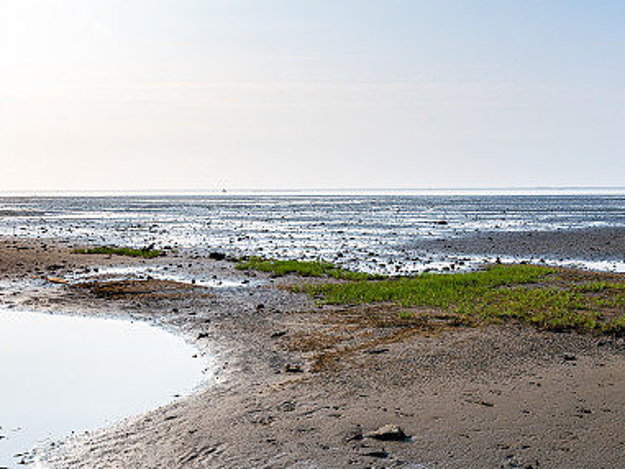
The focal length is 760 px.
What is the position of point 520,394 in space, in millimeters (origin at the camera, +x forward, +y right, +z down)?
(12176, 3450, 2660)

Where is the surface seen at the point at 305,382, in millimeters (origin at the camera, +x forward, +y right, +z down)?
(13618, -102, 2664)

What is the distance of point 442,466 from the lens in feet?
30.1

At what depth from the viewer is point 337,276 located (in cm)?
2902

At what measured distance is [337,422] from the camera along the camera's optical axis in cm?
1118

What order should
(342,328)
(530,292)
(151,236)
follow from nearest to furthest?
(342,328)
(530,292)
(151,236)

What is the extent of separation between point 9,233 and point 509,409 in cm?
5689

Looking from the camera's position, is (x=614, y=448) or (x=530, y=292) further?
(x=530, y=292)

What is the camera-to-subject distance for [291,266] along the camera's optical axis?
31767mm

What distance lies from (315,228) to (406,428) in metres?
57.0

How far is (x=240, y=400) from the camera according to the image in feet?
41.6

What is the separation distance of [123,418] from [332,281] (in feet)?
52.9

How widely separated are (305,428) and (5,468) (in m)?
3.84

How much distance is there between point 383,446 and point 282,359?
586cm

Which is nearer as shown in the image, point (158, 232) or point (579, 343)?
point (579, 343)

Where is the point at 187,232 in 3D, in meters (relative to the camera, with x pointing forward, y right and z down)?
(63.45, -9.79, -0.07)

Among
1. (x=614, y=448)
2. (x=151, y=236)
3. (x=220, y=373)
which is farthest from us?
(x=151, y=236)

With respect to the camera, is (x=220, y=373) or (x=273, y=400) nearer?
(x=273, y=400)

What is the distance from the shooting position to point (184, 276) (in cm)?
3097

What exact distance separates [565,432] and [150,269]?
2563cm

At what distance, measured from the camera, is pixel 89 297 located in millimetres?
25850

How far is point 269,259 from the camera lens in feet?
119

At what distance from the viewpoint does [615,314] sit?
1901cm
